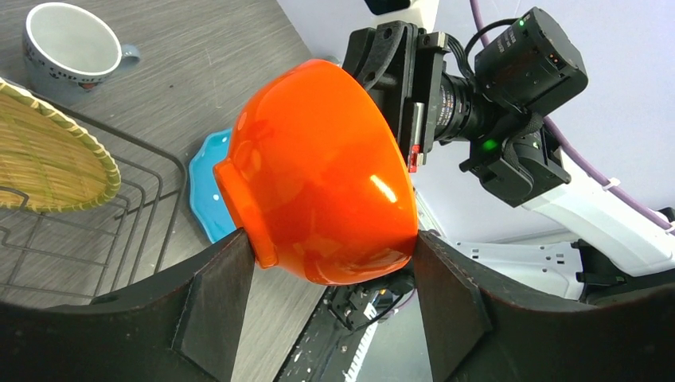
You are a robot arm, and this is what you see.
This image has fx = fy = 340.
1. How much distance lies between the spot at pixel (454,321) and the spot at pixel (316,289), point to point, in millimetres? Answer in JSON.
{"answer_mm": 467}
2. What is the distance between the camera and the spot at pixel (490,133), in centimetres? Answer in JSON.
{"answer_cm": 29.5}
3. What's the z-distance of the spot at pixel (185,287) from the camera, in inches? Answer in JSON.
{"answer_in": 3.3}
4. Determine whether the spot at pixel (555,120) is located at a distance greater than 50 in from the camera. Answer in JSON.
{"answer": false}
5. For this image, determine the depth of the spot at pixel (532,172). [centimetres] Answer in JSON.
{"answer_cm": 30.1}
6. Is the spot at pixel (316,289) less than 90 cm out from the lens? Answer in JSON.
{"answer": true}
